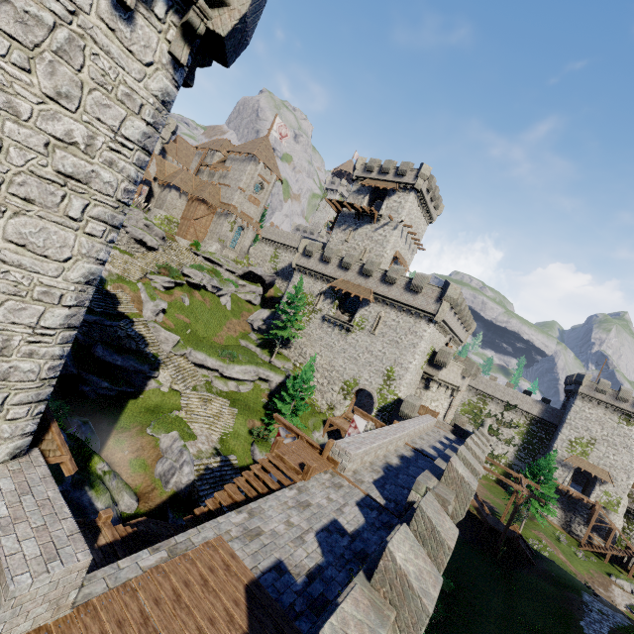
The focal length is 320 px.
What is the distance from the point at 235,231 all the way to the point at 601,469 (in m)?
65.8

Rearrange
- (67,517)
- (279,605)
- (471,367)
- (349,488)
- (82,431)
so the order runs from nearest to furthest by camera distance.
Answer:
(67,517) → (279,605) → (349,488) → (82,431) → (471,367)

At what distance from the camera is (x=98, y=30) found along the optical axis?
4789 millimetres

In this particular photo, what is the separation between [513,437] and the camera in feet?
183

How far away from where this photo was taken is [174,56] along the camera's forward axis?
560 centimetres

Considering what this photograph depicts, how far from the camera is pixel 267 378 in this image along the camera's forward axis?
33562 mm

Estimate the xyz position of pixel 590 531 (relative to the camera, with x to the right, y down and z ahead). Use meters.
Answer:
(40.04, 31.35, 46.34)

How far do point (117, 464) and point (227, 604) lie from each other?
19.3 meters

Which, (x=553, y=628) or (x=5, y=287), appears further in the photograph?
(x=553, y=628)

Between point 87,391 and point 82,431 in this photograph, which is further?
point 87,391

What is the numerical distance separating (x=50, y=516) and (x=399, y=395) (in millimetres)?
30881

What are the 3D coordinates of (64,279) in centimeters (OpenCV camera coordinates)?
(-444, -65, 559)

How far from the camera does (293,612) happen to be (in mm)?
6699

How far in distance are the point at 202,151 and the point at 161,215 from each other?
1597cm

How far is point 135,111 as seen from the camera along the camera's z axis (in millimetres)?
5500

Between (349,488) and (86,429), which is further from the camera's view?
(86,429)

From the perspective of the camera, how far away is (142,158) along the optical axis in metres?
5.94

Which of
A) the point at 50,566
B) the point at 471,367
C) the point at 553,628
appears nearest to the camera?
the point at 50,566

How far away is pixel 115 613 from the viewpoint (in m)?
5.30

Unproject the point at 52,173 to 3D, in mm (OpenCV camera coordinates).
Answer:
(-4138, -2244, 4969)

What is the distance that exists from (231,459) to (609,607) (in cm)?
3491

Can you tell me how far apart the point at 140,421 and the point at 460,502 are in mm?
22332

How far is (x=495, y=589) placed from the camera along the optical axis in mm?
26906
